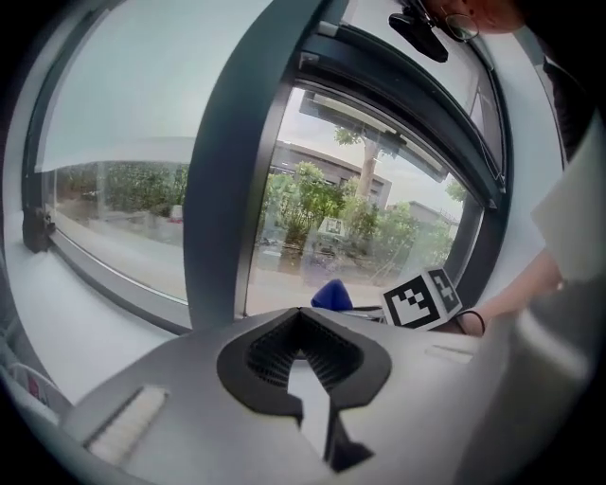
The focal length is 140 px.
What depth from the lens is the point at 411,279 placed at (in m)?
0.136

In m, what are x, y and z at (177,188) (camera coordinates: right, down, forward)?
(-0.276, -0.118, 0.252)

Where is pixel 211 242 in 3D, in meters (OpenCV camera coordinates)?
(-0.108, 0.002, 0.157)

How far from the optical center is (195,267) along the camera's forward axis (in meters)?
0.163

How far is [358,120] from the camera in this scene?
27.2 centimetres

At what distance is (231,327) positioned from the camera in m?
0.073

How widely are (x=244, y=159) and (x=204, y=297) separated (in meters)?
0.193

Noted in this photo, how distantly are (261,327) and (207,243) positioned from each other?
0.427 feet

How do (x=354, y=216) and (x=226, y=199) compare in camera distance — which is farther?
(x=354, y=216)

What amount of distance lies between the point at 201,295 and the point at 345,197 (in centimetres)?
37.6

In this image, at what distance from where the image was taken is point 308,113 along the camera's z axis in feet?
0.836

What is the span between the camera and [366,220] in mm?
401

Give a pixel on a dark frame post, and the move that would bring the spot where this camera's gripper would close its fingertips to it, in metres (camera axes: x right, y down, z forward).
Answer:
[246, 160], offset (-0.065, -0.139, 0.026)

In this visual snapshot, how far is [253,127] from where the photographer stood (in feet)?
0.411

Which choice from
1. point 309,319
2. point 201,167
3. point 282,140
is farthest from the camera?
point 282,140

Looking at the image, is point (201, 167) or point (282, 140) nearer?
point (201, 167)

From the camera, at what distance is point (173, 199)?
26.5cm

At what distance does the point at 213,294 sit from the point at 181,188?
249 millimetres
